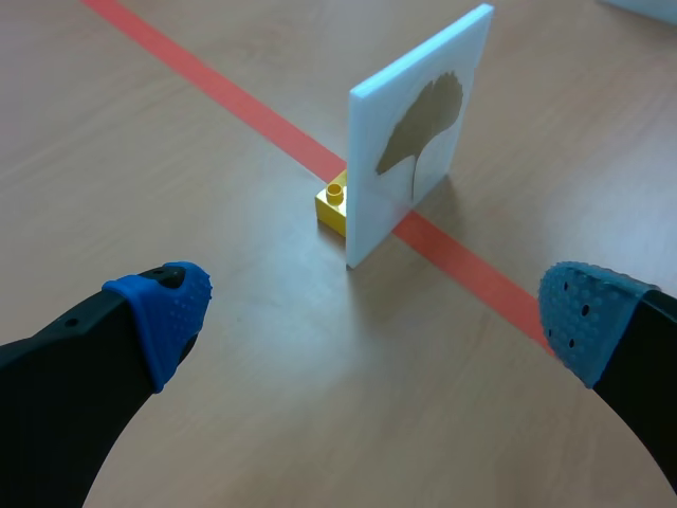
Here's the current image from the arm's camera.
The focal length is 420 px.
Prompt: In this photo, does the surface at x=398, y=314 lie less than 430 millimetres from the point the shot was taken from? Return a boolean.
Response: true

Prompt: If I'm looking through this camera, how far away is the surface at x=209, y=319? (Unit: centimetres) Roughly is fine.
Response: 20 centimetres.

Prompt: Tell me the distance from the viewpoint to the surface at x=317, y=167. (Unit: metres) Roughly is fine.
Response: 0.25 metres from the camera.

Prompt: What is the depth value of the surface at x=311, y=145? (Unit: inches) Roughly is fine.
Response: Somewhere near 10 inches.

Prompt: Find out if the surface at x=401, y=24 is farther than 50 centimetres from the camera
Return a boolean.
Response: false

